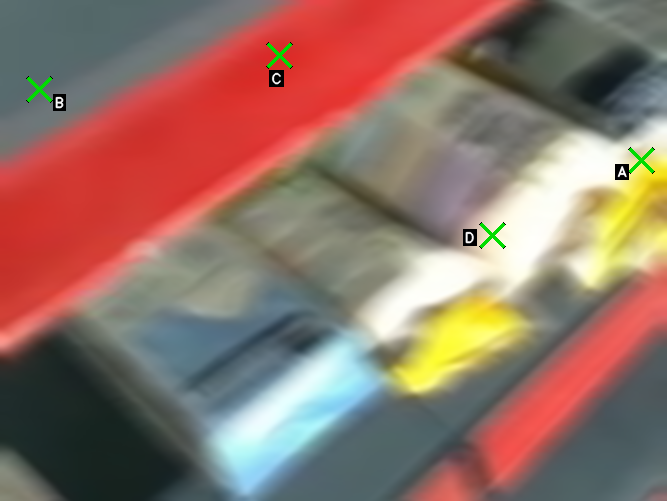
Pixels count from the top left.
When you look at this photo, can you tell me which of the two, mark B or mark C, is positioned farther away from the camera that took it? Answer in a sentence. Of mark B and mark C, the more distant from the viewpoint is mark C.
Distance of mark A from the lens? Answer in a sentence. Mark A is at a depth of 79.0 cm.
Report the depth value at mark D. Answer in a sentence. Measured from the camera, mark D is 76.1 cm away.
